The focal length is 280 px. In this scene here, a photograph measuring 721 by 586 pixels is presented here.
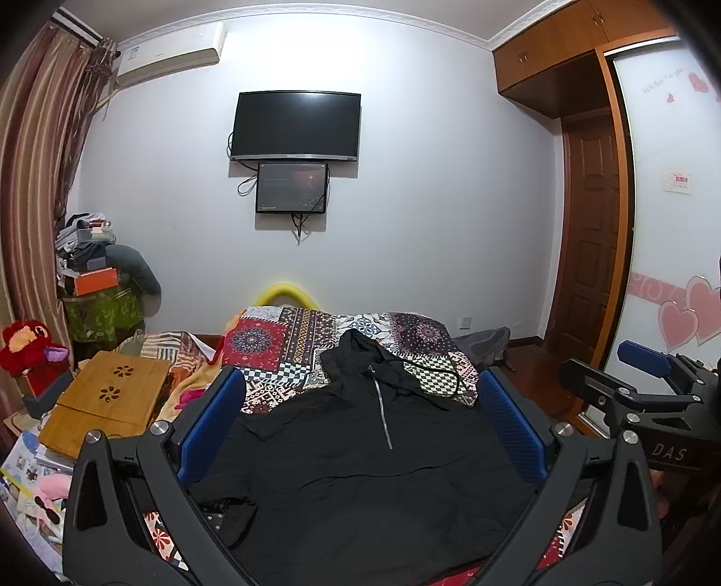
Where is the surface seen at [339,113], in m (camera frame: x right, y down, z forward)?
(-0.118, -0.989, 1.318)

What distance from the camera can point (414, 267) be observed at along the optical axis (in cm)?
171.8

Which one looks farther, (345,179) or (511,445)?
(345,179)

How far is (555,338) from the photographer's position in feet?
6.120

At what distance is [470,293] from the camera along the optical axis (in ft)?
6.068

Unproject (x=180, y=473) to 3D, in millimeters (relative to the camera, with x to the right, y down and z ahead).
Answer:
(-53, 53, 54)

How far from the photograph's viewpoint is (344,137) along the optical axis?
136.5cm

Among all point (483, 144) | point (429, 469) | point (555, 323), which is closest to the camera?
point (429, 469)

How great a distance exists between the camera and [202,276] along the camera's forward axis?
57.81 inches

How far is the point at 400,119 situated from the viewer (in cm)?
144.6

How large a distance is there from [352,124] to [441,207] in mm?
744

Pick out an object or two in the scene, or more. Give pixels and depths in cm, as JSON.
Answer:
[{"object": "patchwork quilt", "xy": [289, 343], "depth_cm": 77.1}, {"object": "black hooded jacket", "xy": [361, 455], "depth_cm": 39.7}]

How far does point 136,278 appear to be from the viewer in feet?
3.982

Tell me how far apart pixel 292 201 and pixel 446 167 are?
3.205 feet

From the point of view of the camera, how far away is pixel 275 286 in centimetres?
157.5

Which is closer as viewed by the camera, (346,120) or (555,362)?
(346,120)

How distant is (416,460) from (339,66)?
1.892 m

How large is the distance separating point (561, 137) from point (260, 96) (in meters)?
2.287
